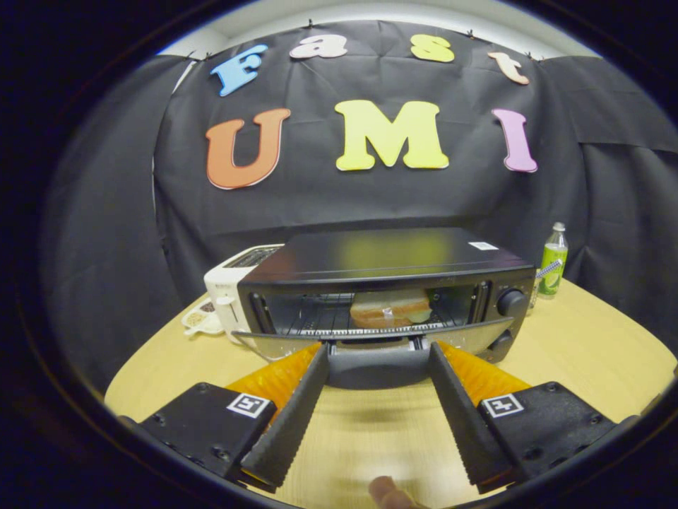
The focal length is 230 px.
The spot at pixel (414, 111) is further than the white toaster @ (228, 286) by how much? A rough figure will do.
about 250 millimetres

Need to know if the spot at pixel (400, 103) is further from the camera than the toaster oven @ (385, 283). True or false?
true

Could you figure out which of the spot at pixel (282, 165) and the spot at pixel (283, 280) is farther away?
the spot at pixel (282, 165)

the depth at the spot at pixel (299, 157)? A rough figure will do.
about 619 millimetres

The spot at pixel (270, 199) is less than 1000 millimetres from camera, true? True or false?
true

